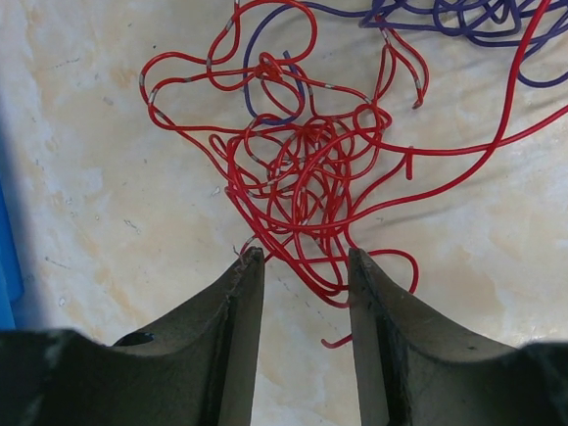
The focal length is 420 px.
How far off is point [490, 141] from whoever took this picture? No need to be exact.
154 millimeters
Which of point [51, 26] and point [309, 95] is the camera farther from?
point [51, 26]
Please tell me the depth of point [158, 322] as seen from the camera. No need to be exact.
87 millimeters
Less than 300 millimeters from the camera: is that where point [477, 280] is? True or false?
true
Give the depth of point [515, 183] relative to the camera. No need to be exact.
154 millimeters
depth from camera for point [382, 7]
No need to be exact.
158 millimeters
